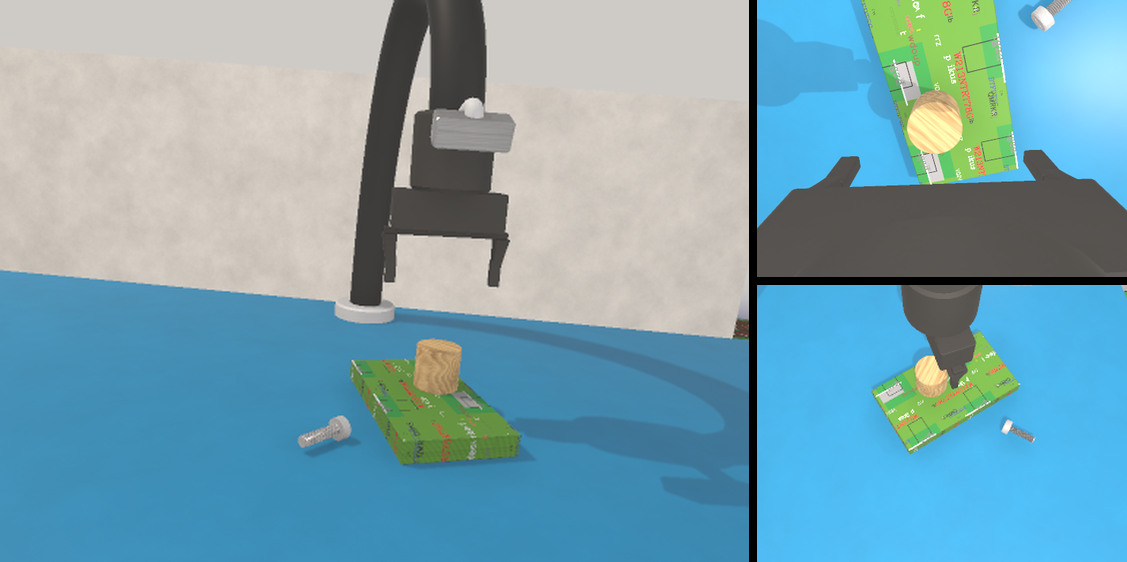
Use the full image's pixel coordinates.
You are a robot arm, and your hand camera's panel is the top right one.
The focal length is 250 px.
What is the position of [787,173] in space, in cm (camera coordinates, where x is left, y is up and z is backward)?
(17.1, -3.8, -28.0)

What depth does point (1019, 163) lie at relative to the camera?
27.4 centimetres

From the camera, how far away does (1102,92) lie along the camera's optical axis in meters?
0.244

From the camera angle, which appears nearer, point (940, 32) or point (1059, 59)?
point (940, 32)

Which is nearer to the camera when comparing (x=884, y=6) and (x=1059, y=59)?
(x=884, y=6)

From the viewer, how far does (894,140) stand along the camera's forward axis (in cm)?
26.4

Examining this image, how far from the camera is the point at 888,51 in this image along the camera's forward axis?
20.9 cm

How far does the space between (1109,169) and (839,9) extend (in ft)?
1.022

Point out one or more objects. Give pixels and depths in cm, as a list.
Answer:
- bolt (1046, 14): 20.0 cm
- cylinder (935, 122): 19.1 cm
- box (952, 62): 21.3 cm

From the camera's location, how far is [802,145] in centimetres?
26.7

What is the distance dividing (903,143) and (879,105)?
47mm

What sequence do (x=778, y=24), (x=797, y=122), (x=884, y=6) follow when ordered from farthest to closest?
(x=797, y=122) → (x=778, y=24) → (x=884, y=6)

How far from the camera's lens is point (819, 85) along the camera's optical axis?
0.241 meters

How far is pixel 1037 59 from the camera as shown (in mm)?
232

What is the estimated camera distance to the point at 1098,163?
27.4 centimetres

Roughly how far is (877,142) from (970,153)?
98mm

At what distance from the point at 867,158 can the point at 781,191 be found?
11.2 centimetres

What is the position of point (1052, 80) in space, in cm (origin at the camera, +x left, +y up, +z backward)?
(-10.3, 5.5, -23.9)
